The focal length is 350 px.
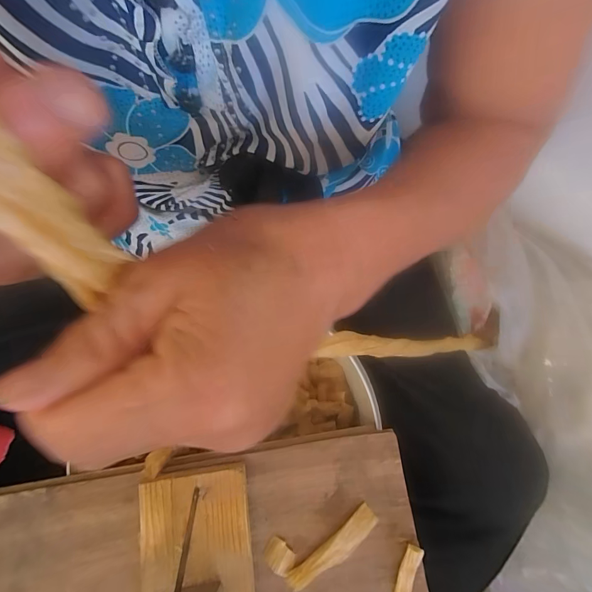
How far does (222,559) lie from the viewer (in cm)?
28.7

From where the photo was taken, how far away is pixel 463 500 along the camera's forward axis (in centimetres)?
34.0

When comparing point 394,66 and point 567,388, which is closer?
point 394,66

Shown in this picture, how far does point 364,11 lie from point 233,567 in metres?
0.38

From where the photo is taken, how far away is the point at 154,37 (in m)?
0.16

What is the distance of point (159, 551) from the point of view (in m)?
0.29

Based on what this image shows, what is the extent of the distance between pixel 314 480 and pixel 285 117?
29.5cm

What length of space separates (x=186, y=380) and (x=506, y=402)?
361 millimetres

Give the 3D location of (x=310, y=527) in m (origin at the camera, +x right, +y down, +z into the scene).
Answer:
(0.013, 0.204, 0.310)

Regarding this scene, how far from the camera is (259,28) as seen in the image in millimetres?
147

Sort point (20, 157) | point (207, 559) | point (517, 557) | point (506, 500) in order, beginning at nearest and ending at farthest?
1. point (20, 157)
2. point (207, 559)
3. point (506, 500)
4. point (517, 557)

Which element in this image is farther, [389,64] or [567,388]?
[567,388]

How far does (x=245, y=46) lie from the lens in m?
0.15

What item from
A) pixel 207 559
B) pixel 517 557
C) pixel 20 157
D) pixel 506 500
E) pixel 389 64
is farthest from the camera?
pixel 517 557

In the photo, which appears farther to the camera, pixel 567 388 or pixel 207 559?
pixel 567 388

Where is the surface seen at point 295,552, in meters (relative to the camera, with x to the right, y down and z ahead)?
(-0.001, 0.221, 0.304)

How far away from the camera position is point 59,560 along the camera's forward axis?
0.30m

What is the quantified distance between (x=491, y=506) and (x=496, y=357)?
0.14 meters

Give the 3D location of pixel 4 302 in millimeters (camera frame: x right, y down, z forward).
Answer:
(-302, 7, 366)

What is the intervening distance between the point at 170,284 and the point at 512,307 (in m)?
0.32

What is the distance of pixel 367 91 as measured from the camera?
0.609 feet

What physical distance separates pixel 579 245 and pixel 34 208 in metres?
0.57

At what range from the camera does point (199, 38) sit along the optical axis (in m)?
0.16
